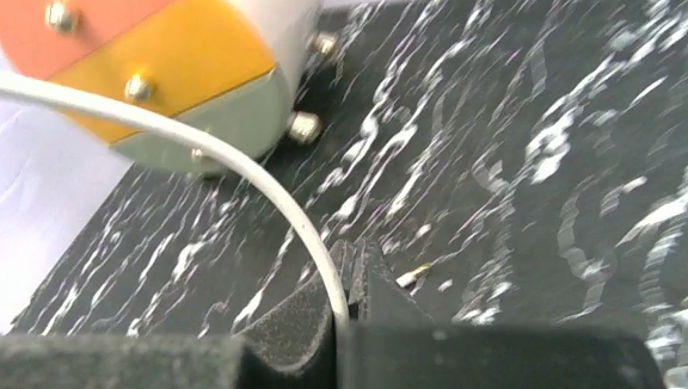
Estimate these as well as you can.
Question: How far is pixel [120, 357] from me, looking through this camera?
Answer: 3.4 centimeters.

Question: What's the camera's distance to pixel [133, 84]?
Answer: 43.4 centimeters.

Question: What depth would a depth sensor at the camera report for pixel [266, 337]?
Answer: 8.0 centimeters.

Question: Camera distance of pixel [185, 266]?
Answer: 50.5 centimeters.

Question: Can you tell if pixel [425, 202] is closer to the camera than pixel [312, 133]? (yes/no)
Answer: Yes.

